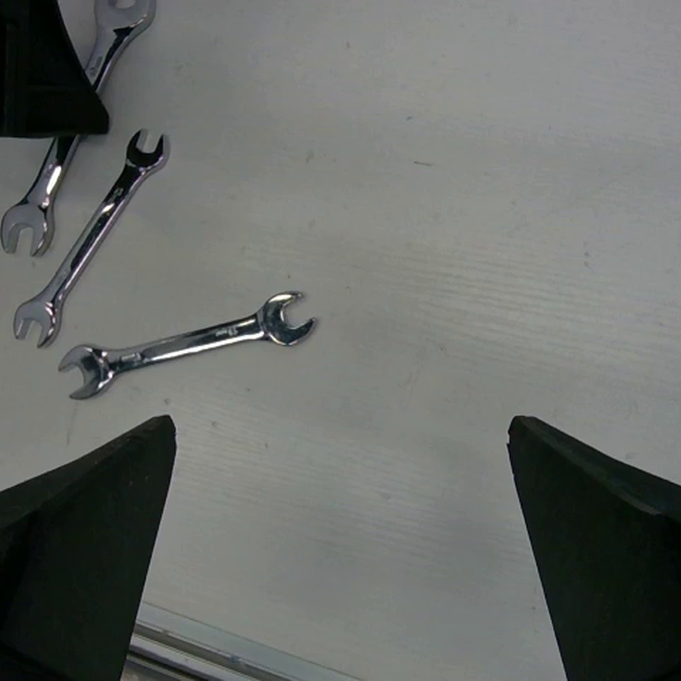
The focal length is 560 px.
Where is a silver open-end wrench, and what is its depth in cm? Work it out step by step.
Location: (44, 308)
Opposite edges: (37, 321), (144, 152)
Size in the image = sqrt((144 - 37)**2 + (321 - 152)**2) = 200 px
True size ~ 12.1 cm
Distance = focal length * true size / size in the image = 560 * 12.1 / 200 = 33.9 cm
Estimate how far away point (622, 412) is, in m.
0.268
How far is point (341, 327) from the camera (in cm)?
29.8
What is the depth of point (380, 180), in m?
0.298
